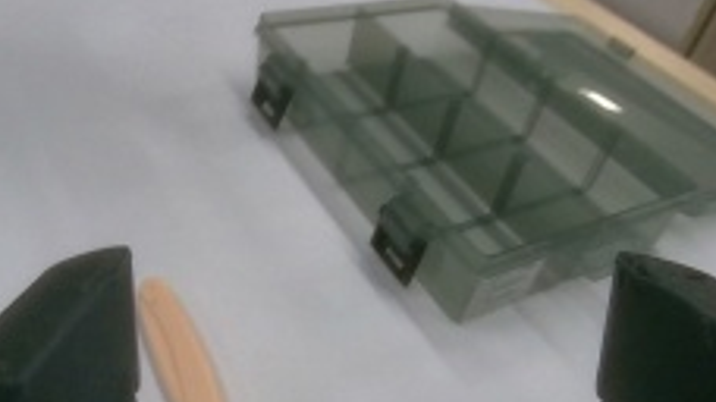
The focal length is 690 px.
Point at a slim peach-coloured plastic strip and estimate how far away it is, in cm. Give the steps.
Pixel: (180, 359)
Opposite edges: (162, 382), (212, 363)
Apparent size = √((212 − 162)² + (382 − 363)²) = 53 px
Actual size ≈ 1.8 cm
Distance = focal length × actual size / apparent size = 690 × 1.8 / 53 = 23.4 cm
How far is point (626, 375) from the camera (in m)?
0.093
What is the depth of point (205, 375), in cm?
23.8
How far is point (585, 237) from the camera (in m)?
0.273
